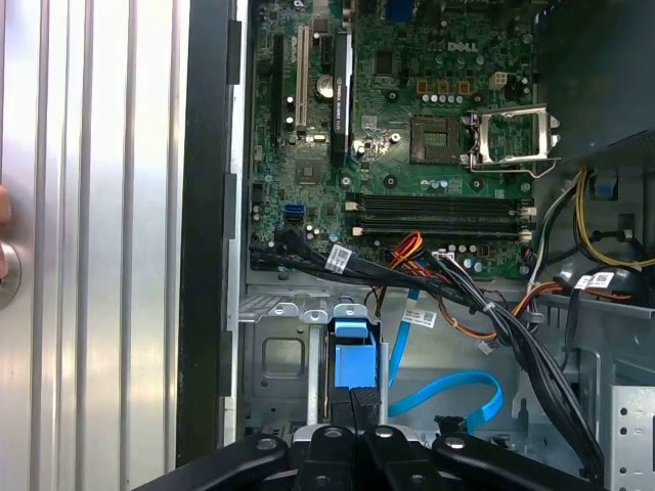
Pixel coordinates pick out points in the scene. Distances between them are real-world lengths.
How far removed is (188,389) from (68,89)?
325 mm

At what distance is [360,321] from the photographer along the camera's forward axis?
8.28 inches

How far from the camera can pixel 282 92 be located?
344 millimetres

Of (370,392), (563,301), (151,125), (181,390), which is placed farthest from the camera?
(151,125)

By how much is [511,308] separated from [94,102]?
41.6cm

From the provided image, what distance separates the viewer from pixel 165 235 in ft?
1.205

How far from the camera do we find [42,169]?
1.201ft

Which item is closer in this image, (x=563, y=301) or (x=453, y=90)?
(x=563, y=301)

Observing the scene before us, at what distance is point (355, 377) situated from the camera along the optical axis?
0.208 metres

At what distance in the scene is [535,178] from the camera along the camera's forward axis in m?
0.361

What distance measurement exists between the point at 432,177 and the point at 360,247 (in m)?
0.087

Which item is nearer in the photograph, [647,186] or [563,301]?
[563,301]

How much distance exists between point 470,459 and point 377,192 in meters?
0.269

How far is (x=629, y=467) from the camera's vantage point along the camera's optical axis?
205mm

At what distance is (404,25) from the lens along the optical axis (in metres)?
0.354

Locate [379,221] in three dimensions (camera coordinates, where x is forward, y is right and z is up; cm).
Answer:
(34.0, 4.5, 2.4)

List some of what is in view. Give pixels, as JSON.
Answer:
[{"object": "flat blue cable", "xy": [454, 378]}]

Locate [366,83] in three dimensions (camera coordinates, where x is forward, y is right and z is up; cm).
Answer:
(35.3, 3.6, 14.5)
